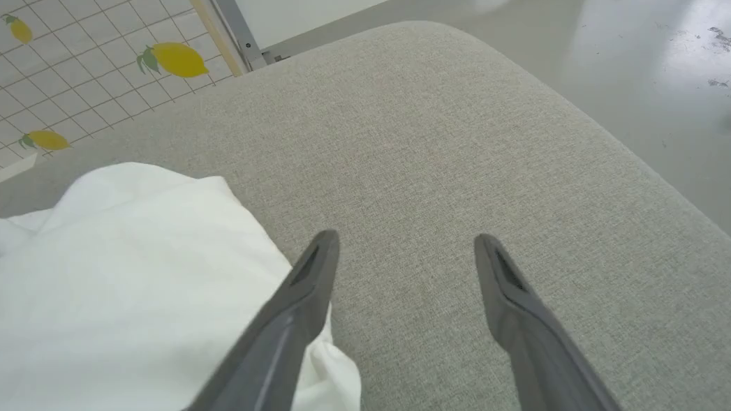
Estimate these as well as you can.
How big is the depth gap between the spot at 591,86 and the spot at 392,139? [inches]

Roughly 20.5 in.

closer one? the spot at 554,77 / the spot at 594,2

The spot at 554,77.

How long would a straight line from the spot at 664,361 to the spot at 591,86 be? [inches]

Roughly 32.5 in.

